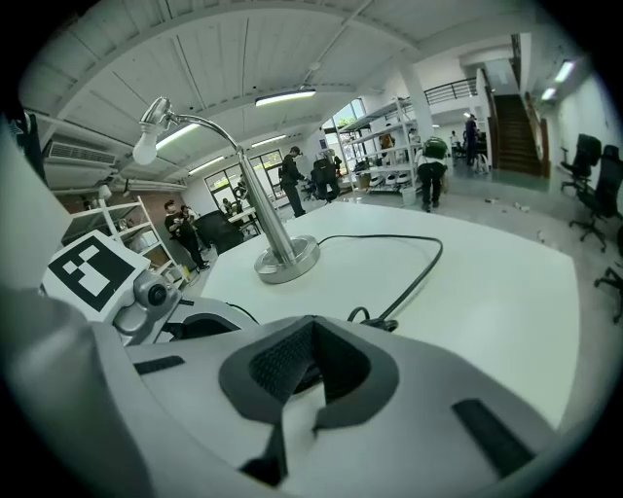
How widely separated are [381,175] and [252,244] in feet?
12.72

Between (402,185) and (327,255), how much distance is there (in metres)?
3.23

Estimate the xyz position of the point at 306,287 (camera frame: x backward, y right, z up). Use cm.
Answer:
(-23.9, -1.2, -7.1)

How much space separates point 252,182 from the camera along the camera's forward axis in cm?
24.4

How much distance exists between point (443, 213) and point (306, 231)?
229.9 cm

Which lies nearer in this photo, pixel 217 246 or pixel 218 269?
pixel 218 269

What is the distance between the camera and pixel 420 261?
0.20 m

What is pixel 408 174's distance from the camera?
257.3cm

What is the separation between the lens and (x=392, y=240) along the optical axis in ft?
0.87

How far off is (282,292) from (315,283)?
6.1 centimetres

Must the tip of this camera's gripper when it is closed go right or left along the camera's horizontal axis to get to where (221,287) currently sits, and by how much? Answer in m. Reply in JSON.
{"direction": "left", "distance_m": 0.226}

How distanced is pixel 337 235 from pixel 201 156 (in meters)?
5.20

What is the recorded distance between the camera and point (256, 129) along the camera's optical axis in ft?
11.92

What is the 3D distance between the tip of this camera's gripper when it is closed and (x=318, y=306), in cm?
9.7

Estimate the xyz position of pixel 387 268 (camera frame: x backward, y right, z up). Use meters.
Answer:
(-0.210, 0.115, -0.037)

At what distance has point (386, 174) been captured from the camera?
3214 millimetres

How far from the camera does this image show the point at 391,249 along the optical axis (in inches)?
9.68

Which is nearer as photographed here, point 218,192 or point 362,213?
point 362,213

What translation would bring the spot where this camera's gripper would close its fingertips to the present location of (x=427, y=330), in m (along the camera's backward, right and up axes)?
(-0.009, 0.124, -0.034)

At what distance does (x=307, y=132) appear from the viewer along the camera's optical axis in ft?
15.56

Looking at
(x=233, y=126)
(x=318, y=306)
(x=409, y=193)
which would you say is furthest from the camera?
(x=233, y=126)

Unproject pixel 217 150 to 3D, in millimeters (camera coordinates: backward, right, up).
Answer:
(-3468, -2839, 2820)

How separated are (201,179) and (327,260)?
6.22 m

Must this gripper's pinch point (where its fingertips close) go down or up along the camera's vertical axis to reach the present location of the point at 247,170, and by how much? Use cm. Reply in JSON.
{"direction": "up", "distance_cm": 18.7}

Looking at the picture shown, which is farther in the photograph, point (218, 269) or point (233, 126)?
point (233, 126)

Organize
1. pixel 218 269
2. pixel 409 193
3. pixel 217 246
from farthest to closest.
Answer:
pixel 409 193 > pixel 217 246 > pixel 218 269

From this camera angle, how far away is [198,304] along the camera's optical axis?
116 mm
